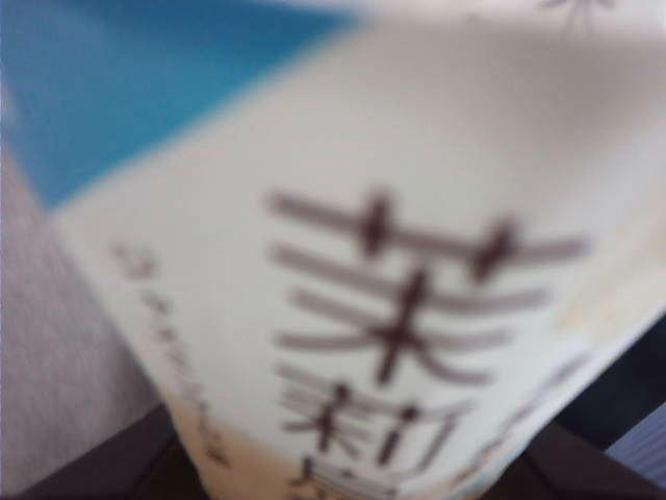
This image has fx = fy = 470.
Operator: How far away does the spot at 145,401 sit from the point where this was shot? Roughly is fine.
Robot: Around 0.19 meters
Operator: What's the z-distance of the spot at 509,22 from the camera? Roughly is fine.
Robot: Around 0.04 meters
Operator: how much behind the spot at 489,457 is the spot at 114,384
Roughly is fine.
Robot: Around 0.13 meters
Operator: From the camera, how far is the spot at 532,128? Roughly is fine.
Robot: Around 0.04 meters
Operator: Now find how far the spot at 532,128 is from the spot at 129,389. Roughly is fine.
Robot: Around 0.19 meters
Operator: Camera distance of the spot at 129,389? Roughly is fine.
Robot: Around 0.19 meters
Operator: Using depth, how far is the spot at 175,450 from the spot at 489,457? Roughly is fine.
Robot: Around 0.05 meters
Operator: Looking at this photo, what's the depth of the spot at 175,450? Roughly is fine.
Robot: Around 0.08 meters
